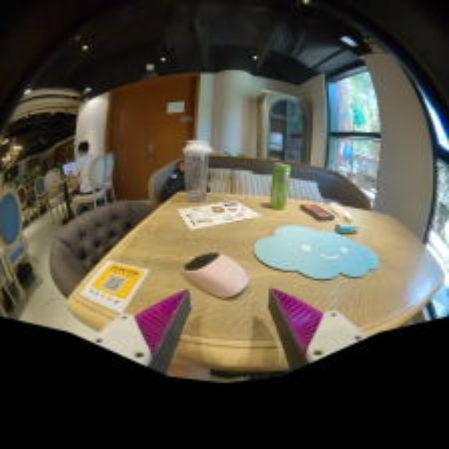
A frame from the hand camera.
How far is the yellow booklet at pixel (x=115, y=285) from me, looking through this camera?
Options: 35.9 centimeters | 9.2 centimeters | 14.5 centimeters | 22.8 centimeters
22.8 centimeters
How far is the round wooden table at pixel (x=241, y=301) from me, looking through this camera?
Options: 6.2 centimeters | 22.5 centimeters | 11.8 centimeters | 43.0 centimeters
22.5 centimeters
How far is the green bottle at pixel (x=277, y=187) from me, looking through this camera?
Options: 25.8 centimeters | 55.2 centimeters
55.2 centimeters
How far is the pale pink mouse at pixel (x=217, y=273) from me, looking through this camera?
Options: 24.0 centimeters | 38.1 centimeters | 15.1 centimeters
24.0 centimeters
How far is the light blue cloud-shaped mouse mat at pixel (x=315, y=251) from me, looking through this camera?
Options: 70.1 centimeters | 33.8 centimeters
33.8 centimeters
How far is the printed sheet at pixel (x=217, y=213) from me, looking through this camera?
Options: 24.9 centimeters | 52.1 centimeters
52.1 centimeters
